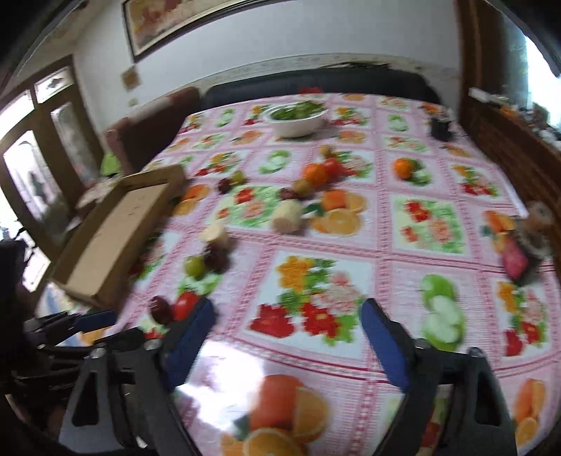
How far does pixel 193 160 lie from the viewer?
45.6 cm

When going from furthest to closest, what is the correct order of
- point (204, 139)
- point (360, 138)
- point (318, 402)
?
1. point (204, 139)
2. point (360, 138)
3. point (318, 402)

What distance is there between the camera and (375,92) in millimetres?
1115

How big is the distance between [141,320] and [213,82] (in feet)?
6.847

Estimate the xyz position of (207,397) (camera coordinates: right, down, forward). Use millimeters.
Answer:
(-63, 125, 131)

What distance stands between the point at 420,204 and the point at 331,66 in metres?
1.613

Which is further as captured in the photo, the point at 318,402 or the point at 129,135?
the point at 129,135

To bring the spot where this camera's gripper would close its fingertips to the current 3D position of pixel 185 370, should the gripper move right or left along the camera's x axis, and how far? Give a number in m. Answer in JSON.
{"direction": "left", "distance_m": 0.043}

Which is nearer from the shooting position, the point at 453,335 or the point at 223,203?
the point at 453,335

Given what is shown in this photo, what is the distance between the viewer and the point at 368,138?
15.77 inches

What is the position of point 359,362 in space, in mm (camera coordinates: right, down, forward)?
(55, 92, 139)

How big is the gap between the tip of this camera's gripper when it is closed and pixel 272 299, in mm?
68

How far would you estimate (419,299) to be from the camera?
0.166 meters

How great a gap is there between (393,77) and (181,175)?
151.8 centimetres

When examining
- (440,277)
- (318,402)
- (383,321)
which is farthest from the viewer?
(440,277)

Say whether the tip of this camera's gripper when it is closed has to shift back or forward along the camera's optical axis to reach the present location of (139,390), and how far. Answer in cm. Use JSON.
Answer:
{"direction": "back", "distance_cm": 8.5}

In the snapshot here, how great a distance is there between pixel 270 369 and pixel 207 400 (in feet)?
0.196

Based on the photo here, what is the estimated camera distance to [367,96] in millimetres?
496

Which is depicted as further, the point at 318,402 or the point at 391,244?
the point at 391,244

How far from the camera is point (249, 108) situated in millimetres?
556

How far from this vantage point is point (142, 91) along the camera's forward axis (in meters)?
1.581

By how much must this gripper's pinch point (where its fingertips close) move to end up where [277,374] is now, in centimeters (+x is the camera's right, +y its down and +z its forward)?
(-0.8, 6.5, 1.4)

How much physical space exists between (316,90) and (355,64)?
440mm

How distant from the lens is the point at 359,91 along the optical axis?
1146 millimetres

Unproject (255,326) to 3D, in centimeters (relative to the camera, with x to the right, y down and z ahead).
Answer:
(-2.7, 7.3, 17.6)

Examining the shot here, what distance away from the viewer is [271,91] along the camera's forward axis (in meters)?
1.297

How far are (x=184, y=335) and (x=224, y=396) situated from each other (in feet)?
0.324
